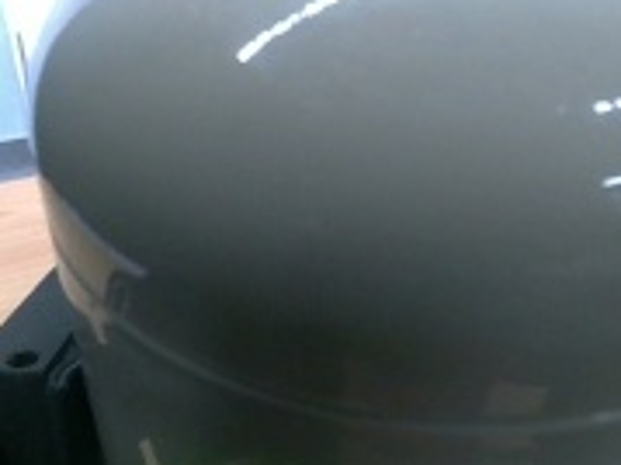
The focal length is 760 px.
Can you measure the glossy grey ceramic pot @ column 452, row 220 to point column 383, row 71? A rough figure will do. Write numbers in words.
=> One centimetre.
